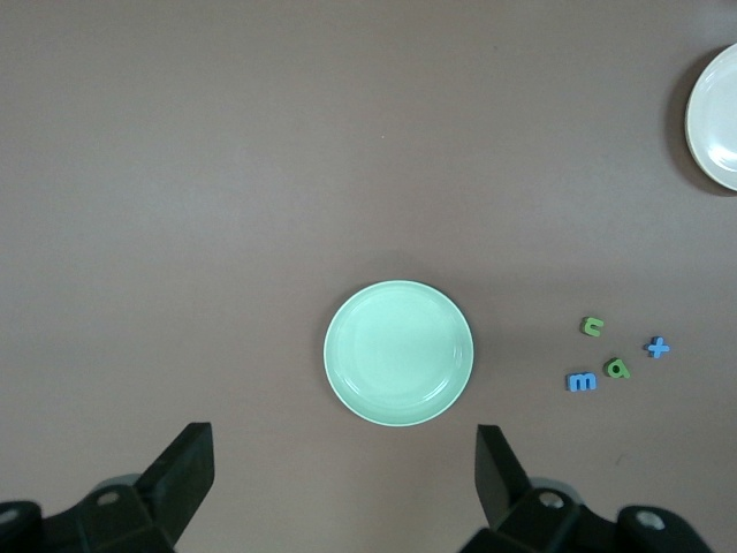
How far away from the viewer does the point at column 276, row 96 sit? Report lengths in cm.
approximately 58.5 cm
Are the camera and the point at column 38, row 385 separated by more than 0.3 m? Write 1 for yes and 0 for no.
1
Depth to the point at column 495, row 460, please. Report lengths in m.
approximately 0.126 m
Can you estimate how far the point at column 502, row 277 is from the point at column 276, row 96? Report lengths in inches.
approximately 15.3 in
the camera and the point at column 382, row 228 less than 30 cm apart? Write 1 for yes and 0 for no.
0
